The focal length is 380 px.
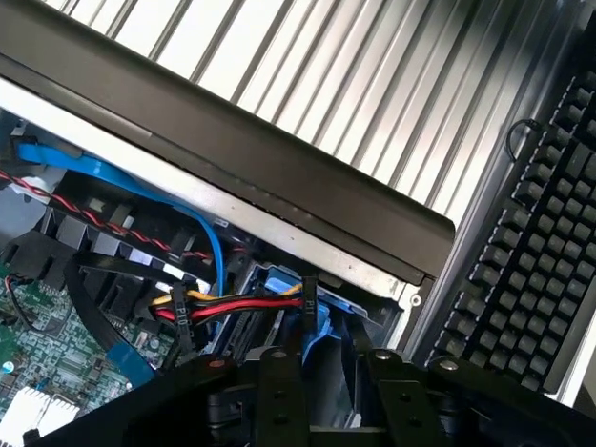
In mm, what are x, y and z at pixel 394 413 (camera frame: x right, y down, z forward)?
(20, 40, 78)

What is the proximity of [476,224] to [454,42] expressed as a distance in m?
0.18

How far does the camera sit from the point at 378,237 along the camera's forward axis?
162 millimetres

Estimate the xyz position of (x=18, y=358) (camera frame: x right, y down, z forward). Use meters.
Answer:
(-0.207, 0.101, 0.273)

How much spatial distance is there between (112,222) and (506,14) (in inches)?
16.07

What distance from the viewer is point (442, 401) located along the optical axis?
3.83 inches

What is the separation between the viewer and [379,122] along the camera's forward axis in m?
0.35

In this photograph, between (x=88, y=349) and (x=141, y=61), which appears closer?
(x=141, y=61)

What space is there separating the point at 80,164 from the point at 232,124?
0.07 metres

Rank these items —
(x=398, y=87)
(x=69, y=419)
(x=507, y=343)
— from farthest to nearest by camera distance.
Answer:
(x=398, y=87) > (x=507, y=343) > (x=69, y=419)

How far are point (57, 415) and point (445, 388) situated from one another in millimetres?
294

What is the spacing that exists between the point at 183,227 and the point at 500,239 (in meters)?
0.26

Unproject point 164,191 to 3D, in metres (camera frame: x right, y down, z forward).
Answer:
(-0.055, -0.013, 0.153)

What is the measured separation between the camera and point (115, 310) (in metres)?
0.22

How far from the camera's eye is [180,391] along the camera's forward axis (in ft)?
0.29

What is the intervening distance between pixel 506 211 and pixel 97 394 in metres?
0.37

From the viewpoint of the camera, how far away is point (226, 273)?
0.710ft

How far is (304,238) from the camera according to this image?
0.16m

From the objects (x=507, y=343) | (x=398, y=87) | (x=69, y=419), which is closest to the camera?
(x=69, y=419)

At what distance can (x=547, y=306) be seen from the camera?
322 millimetres

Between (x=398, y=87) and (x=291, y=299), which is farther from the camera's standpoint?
(x=398, y=87)

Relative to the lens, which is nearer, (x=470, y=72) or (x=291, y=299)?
(x=291, y=299)

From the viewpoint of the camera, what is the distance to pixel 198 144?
0.503 ft
